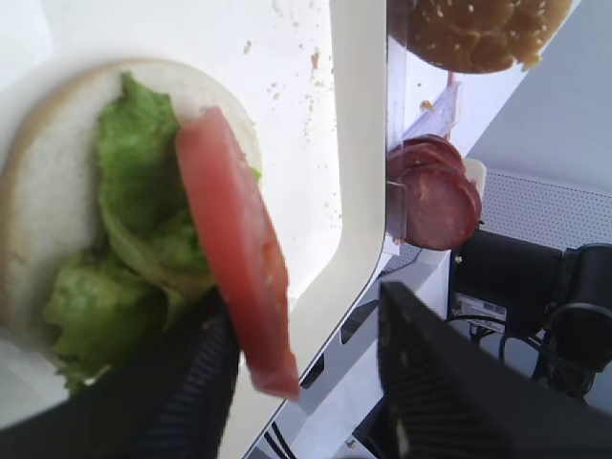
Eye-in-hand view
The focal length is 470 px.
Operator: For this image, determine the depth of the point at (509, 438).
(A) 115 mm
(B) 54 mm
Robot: B
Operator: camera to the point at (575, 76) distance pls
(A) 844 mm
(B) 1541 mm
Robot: B
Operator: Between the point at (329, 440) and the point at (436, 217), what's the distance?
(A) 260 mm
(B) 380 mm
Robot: B
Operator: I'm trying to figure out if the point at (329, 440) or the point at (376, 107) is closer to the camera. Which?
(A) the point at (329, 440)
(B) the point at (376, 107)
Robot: B
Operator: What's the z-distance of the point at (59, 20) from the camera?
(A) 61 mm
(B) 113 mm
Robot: B
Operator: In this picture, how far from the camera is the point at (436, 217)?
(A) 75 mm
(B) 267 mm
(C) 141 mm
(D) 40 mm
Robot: B
